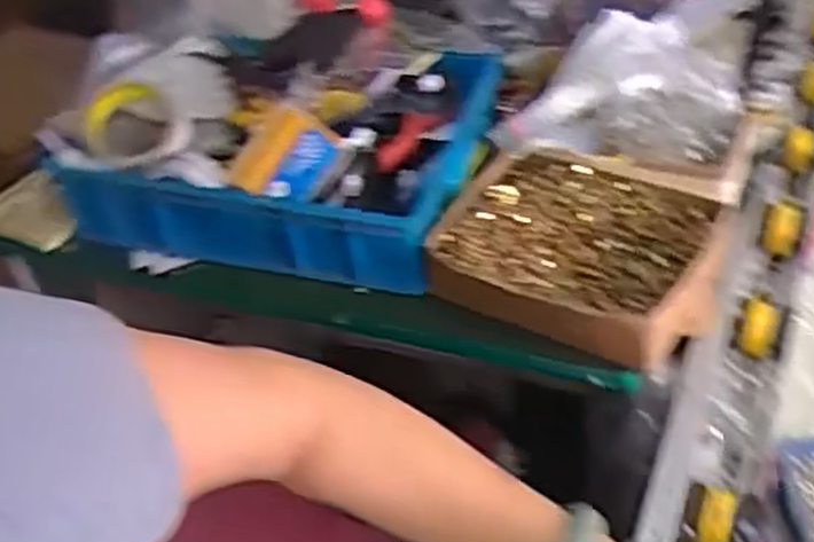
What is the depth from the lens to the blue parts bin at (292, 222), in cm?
89.2
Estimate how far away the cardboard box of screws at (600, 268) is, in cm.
77.9
